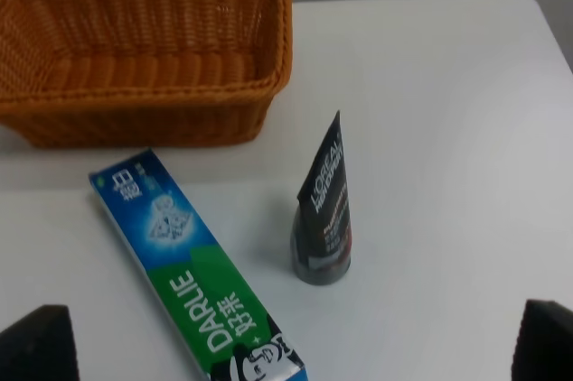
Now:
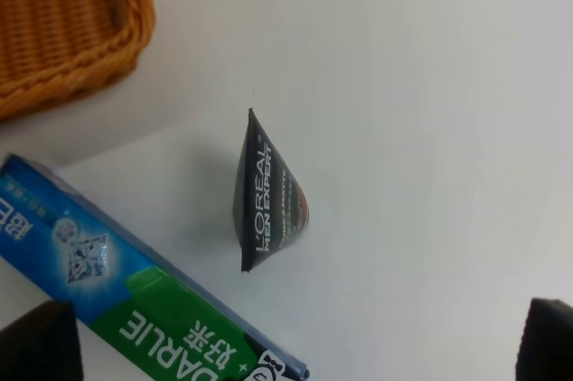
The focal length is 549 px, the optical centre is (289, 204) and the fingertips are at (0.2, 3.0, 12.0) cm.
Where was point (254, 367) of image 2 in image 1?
[266, 342]
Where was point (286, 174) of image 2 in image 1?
[345, 193]
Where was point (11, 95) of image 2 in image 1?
[175, 94]
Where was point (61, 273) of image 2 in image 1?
[147, 229]
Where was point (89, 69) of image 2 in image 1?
[233, 94]
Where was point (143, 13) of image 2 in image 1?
[282, 75]
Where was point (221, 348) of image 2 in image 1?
[244, 319]
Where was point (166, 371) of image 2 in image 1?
[192, 323]
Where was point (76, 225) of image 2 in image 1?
[172, 202]
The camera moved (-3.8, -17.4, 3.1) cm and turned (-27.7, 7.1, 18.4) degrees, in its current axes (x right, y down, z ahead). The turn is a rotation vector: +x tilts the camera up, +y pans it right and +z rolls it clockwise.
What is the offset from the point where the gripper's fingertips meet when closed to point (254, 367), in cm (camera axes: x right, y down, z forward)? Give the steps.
In image 1: (266, 342)
Lens distortion: small
Corrected for the turn = (266, 342) rotated by (27.7, -7.1, -18.4) degrees = (199, 87)
Parallax in y = 87 - 367 = -280 px
Pixels from centre = 87 - 204 = -117 px
Depth = (focal length * move down - pixels from centre * move ahead) / parallax = (549 * (-17.4) - (-117) * 3.1) / (-280) = (-9552.6 - (-362.7)) / (-280) = -9189.9 / (-280) = 32.8 cm
Right of the camera = (x - centre x) * depth / focal length = (254 - 289) * 32.8 / 549 = -2.1 cm
Down from the camera = (y - centre y) * depth / focal length = (367 - 204) * 32.8 / 549 = 9.7 cm
From the fingertips = (right, down, depth) - fingertips = (-2.1, 9.7, 32.8) - (0.2, 3.0, 12.0) = (-2.3, 6.7, 20.8) cm
Between the fingers? no
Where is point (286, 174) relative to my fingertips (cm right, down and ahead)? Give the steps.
In image 1: (345, 193)
Lens distortion: small
Corrected for the turn = (345, 193) rotated by (27.7, -7.1, -18.4) degrees = (225, -102)
Parallax in y = -102 - 174 = -276 px
Pixels from centre = -102 - 204 = -306 px
Depth = (focal length * move down - pixels from centre * move ahead) / parallax = (549 * (-17.4) - (-306) * 3.1) / (-276) = (-9552.6 - (-948.6)) / (-276) = -8604 / (-276) = 31.2 cm
Right of the camera = (x - centre x) * depth / focal length = (286 - 289) * 31.2 / 549 = -0.2 cm
Down from the camera = (y - centre y) * depth / focal length = (174 - 204) * 31.2 / 549 = -1.7 cm
From the fingertips = (right, down, depth) - fingertips = (-0.2, -1.7, 31.2) - (0.2, 3.0, 12.0) = (-0.4, -4.7, 19.2) cm
Between the fingers? no
